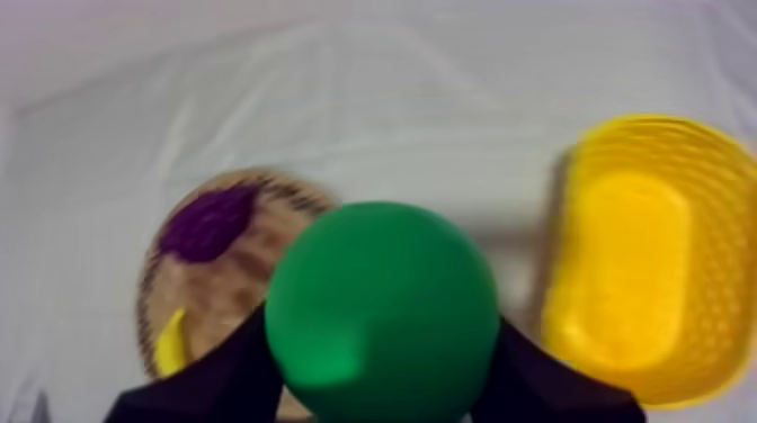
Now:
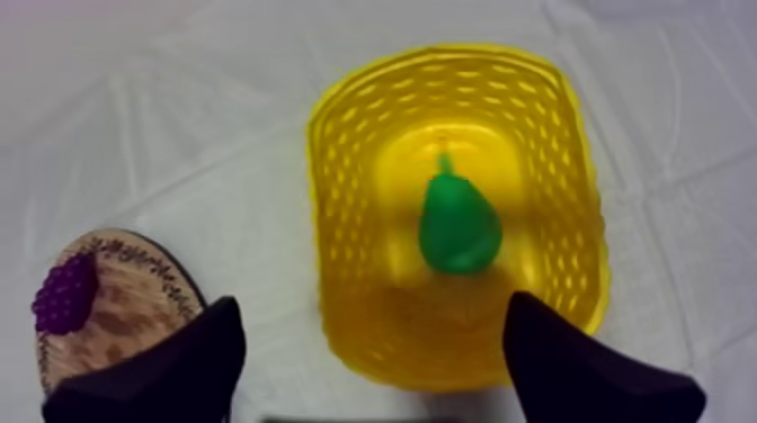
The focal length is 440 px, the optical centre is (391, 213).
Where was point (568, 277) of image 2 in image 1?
[711, 336]
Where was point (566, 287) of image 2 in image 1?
[706, 345]
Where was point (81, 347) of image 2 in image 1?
[201, 280]
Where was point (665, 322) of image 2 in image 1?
[756, 395]
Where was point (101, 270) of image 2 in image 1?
[259, 210]
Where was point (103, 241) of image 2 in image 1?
[271, 182]
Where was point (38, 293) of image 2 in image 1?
[180, 213]
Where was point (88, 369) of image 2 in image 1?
[201, 307]
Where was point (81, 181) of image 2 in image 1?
[253, 114]
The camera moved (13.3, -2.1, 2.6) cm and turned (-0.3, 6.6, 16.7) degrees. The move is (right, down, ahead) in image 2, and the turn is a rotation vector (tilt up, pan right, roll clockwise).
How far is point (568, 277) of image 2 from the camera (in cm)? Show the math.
Same point in image 1: (711, 336)
Lens distortion: too large to triangulate
Depth ≈ 29.8 cm
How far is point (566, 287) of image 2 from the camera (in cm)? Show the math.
Same point in image 1: (706, 345)
Lens distortion: too large to triangulate
Depth ≈ 30.0 cm
